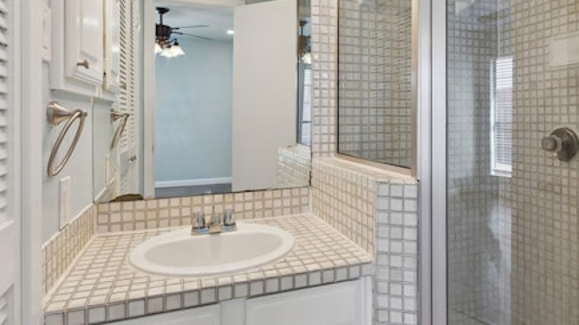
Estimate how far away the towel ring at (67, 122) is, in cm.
93.0
